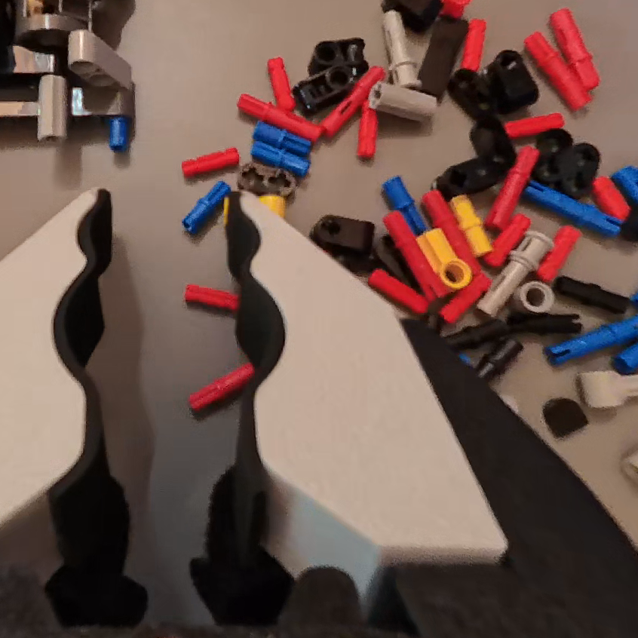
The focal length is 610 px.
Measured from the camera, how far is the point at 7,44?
0.137m

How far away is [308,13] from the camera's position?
17.0cm

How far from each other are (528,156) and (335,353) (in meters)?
0.104

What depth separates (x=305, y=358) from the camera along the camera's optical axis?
9.0cm

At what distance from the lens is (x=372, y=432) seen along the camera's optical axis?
0.081 meters

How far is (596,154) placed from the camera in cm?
17.4

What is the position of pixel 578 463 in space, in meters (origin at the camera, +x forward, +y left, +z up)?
(0.169, -0.059, -0.033)

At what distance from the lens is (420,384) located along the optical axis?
89 millimetres

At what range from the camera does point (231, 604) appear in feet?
0.489

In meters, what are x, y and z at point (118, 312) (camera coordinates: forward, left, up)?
(0.151, 0.053, 0.002)

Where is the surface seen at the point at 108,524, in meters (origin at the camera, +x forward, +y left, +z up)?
(0.145, 0.052, -0.050)

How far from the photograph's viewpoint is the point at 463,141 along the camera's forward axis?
173 millimetres

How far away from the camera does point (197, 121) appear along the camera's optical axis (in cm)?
16.0
